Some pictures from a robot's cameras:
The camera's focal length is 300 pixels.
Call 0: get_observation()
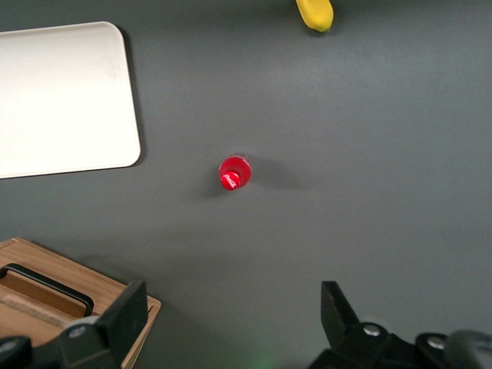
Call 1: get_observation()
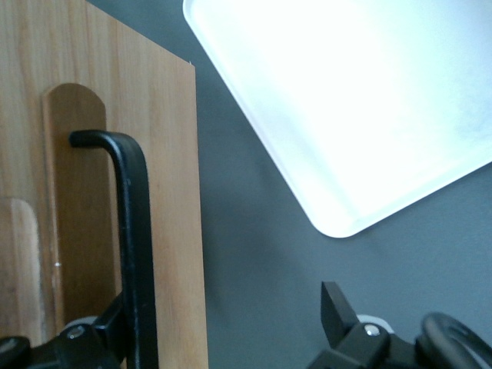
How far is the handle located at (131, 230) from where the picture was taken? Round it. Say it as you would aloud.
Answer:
five inches
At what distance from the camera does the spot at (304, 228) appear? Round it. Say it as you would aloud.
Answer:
fourteen inches
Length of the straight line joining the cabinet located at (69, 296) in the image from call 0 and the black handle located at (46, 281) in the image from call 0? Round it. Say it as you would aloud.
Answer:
two inches
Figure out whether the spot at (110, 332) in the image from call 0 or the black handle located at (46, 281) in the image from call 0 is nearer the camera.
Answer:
the spot at (110, 332) in the image from call 0
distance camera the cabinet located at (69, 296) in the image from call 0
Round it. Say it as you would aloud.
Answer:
twenty-one inches
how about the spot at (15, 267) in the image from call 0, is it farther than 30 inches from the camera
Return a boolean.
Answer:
false
